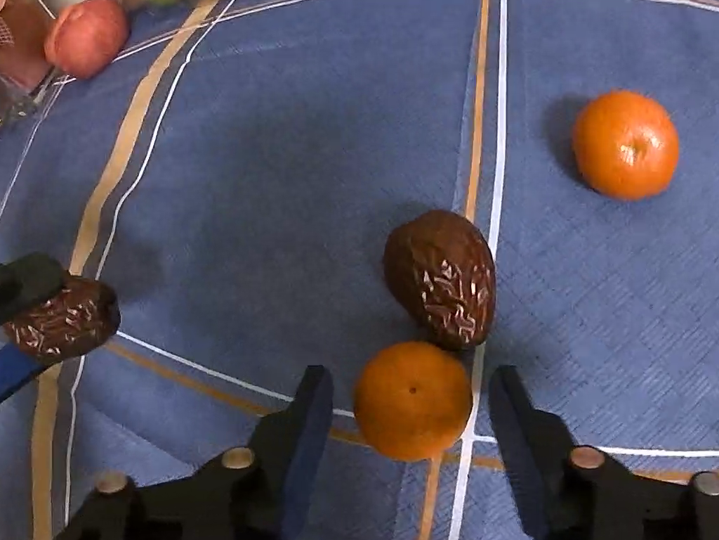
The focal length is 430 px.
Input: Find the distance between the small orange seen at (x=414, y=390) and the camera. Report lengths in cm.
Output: Roughly 11.4 centimetres.
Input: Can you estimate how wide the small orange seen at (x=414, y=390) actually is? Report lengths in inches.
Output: Maybe 1.3 inches.
